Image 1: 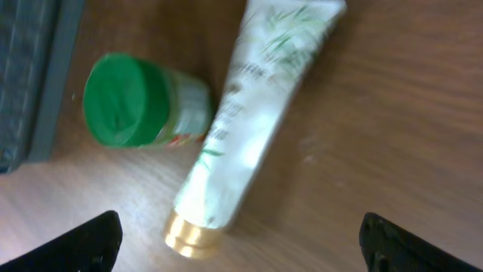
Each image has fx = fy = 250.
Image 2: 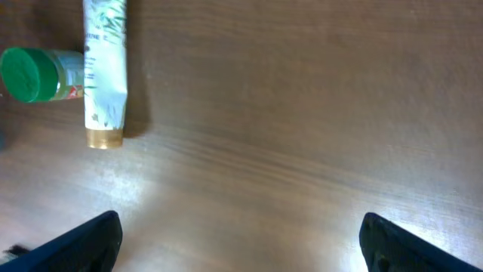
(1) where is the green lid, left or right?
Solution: Left
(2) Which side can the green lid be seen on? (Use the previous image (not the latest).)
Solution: Left
